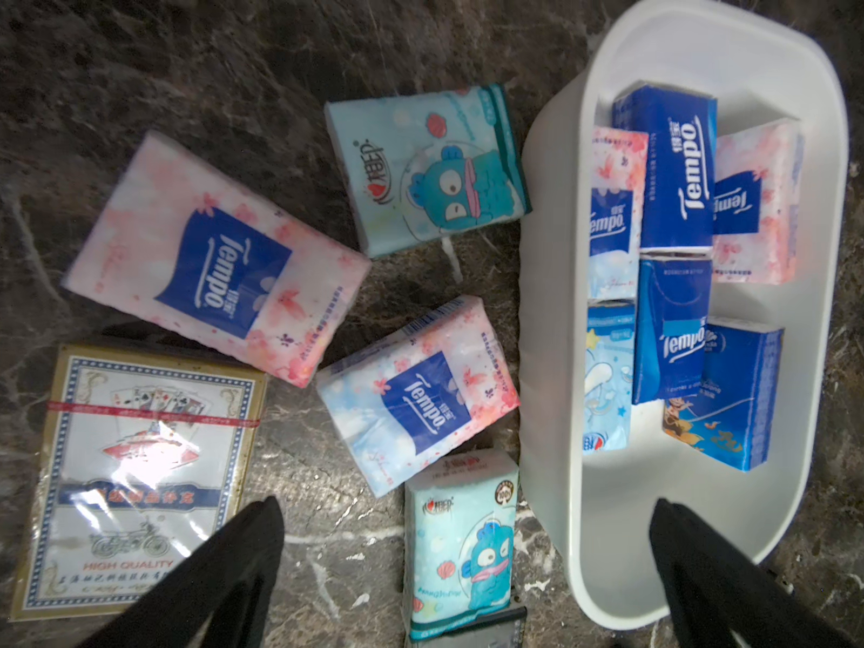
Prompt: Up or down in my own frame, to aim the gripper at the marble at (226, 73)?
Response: Move up.

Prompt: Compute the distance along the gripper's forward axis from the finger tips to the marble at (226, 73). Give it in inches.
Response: Close to 3.8 inches.

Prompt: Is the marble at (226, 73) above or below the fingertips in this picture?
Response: In the picture, the marble at (226, 73) is above the fingertips.

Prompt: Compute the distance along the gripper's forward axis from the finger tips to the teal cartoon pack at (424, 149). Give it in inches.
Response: Close to 3.4 inches.

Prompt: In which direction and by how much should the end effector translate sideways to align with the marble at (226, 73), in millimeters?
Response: 92 millimeters left, approximately.

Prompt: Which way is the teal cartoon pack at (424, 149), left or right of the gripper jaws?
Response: Left.

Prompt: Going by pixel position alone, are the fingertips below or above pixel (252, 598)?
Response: The fingertips appear above pixel (252, 598) in the shot.

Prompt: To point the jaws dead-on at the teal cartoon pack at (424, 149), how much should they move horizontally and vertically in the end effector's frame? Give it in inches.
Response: Shift 0.7 inches left and 3.1 inches up.

